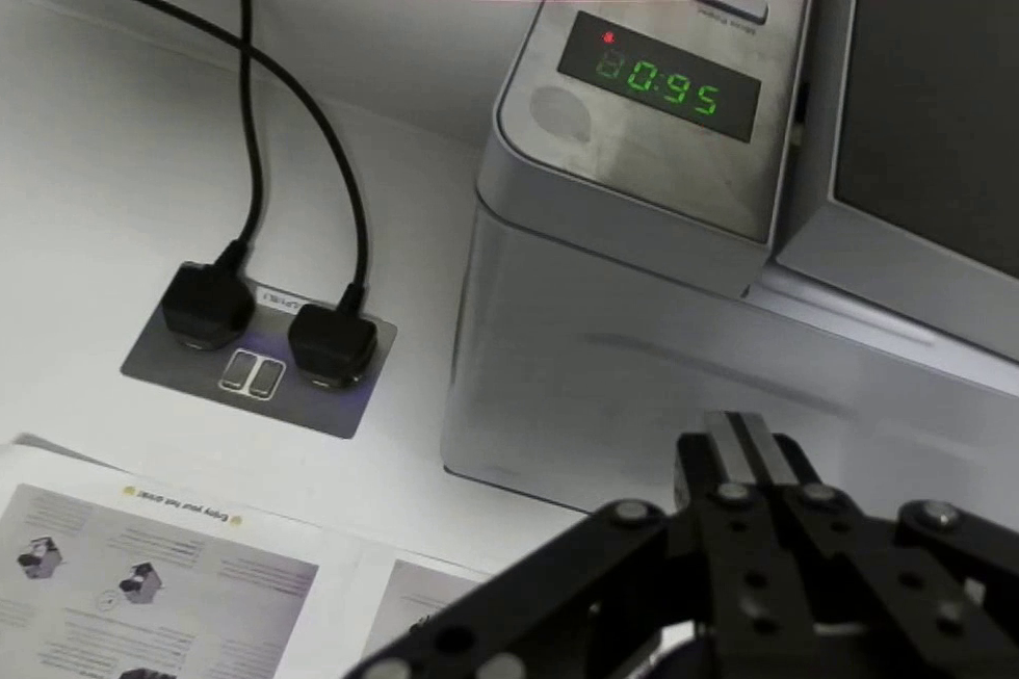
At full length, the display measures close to 5.6cm.
